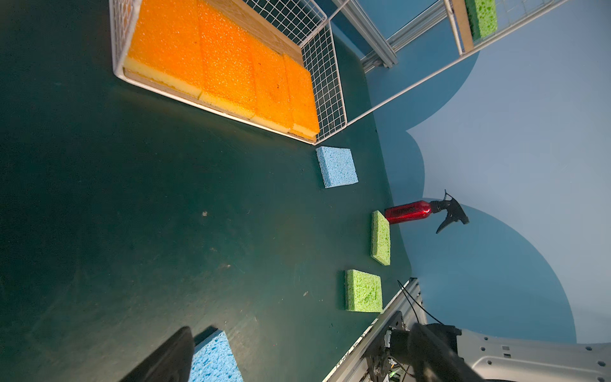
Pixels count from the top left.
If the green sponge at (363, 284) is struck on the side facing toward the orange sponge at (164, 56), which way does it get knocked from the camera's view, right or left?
Right.
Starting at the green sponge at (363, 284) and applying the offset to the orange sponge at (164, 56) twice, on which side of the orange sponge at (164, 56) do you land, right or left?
Left.
